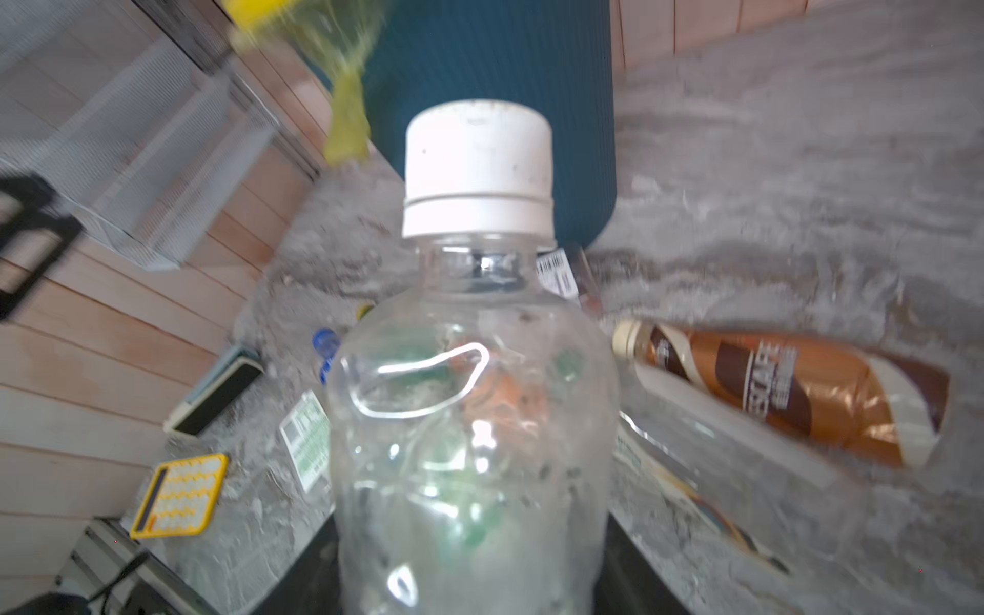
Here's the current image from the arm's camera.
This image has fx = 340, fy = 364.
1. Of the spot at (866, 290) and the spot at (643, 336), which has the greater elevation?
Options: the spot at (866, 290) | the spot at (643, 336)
the spot at (643, 336)
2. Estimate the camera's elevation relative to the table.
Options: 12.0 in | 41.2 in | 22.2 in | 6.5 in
12.0 in
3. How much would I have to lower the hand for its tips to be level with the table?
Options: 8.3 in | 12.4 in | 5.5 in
8.3 in
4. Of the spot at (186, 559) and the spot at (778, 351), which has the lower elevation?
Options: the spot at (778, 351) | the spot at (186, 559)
the spot at (186, 559)
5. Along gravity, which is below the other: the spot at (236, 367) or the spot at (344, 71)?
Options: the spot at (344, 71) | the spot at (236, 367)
the spot at (236, 367)
